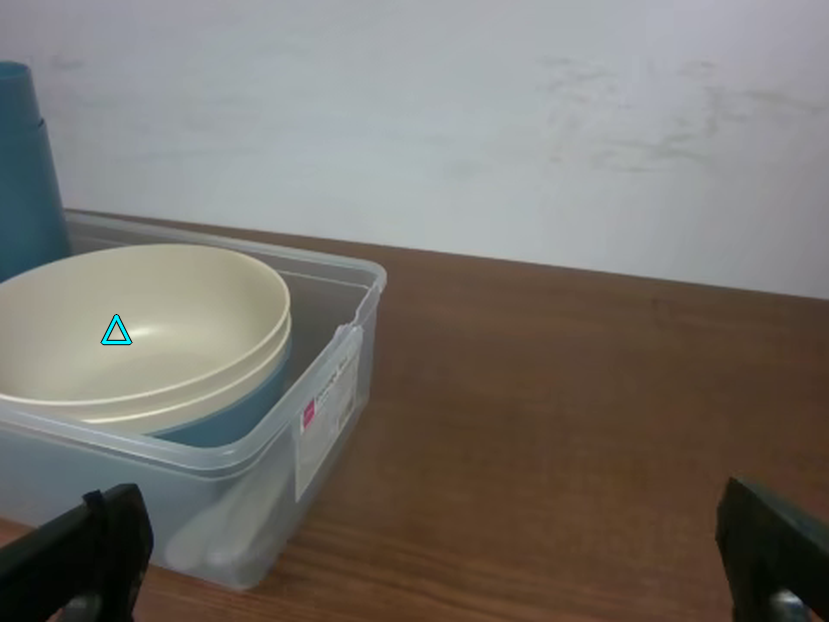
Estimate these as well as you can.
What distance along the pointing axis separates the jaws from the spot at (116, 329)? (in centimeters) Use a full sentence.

Along the gripper's pointing direction, the spot at (116, 329) lies ahead of the fingertips by 26.2 cm.

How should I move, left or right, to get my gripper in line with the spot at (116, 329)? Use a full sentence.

Measured against the claw, the spot at (116, 329) lies left.

